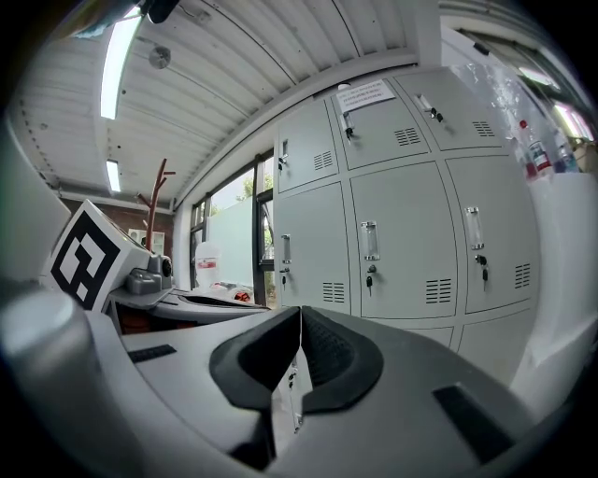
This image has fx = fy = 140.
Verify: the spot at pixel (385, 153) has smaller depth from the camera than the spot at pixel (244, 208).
yes

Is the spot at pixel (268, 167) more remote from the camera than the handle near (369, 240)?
yes

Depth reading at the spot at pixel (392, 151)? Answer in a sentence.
Seen from the camera, the spot at pixel (392, 151) lies at a depth of 34.0 cm.

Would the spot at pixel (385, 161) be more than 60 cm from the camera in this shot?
no

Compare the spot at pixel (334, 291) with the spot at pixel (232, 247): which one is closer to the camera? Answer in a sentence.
Between the spot at pixel (334, 291) and the spot at pixel (232, 247), the one that comes first in depth is the spot at pixel (334, 291).

